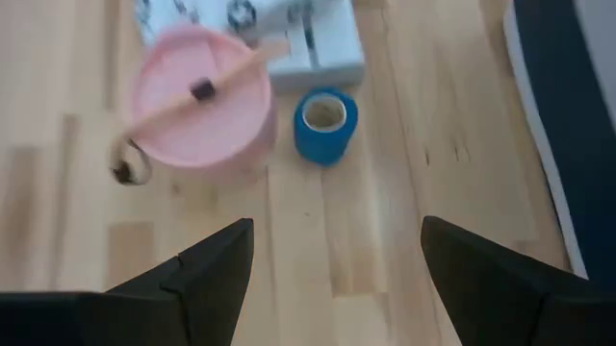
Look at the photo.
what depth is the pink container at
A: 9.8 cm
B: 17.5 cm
B
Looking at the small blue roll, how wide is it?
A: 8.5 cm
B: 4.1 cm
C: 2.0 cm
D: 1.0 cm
B
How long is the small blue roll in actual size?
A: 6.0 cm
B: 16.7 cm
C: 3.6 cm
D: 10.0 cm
A
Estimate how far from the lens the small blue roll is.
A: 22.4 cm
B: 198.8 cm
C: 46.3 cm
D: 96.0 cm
A
